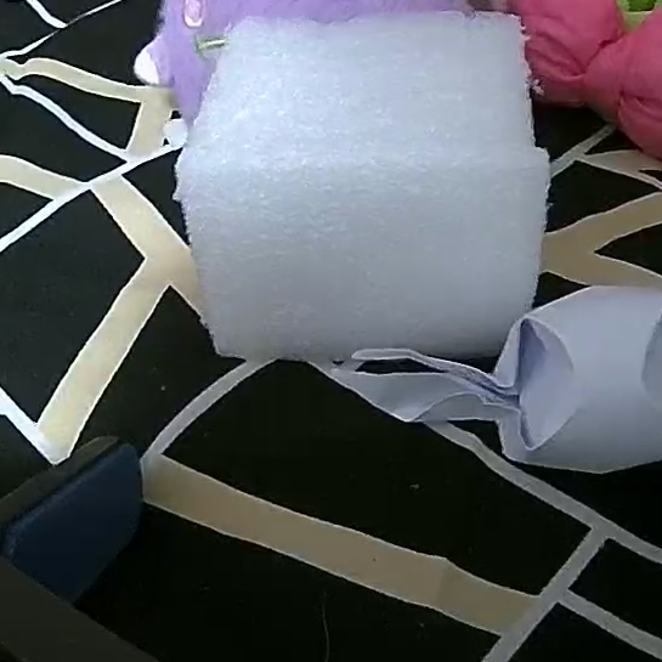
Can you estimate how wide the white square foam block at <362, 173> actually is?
6.2 centimetres

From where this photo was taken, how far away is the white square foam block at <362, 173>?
14.7 centimetres

